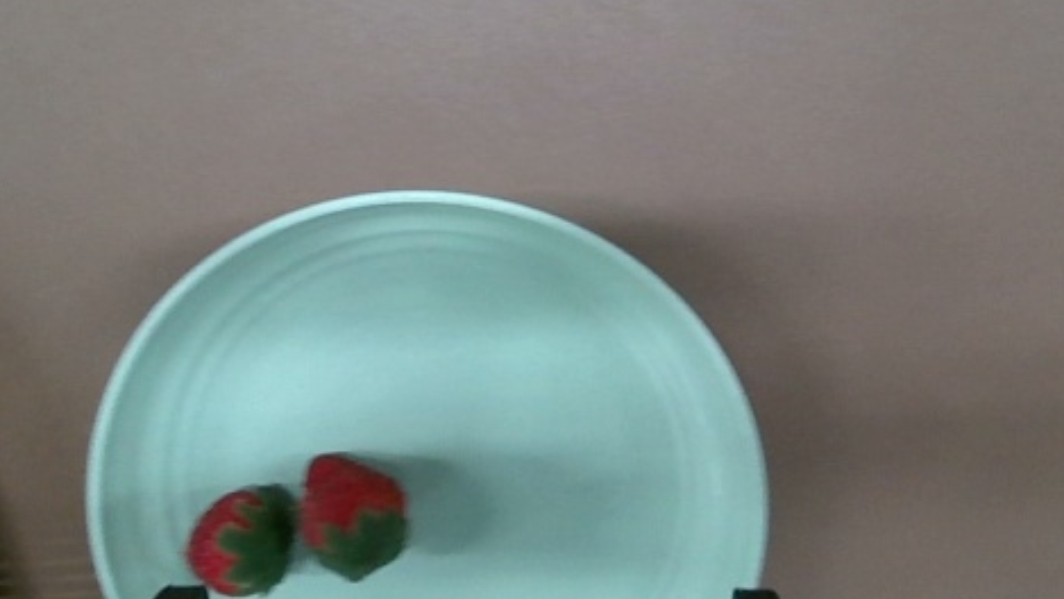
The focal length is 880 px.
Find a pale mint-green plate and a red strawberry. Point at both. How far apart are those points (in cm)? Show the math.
Pale mint-green plate: at (459, 339), depth ≈ 26.5 cm
Red strawberry: at (241, 538), depth ≈ 25.0 cm
Difference across the image ≈ 8.3 cm
Depth difference = 26.5 − 25.0 = 1.5 cm
Straight-line distance = √(difference across the image² + depth difference²) = √(8.3² + 1.5²) = 8.4 cm
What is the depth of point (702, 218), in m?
0.262
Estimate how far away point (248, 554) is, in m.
0.250
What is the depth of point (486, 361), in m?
0.266
